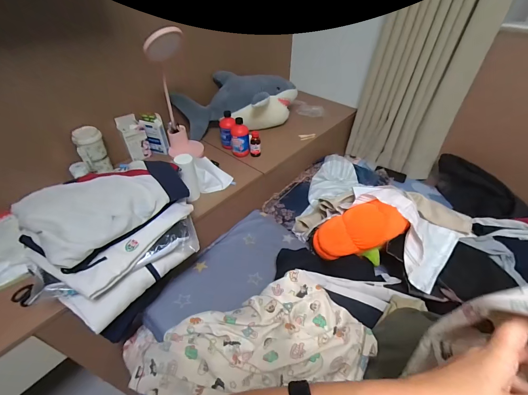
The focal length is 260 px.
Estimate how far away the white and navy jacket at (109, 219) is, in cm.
67.5
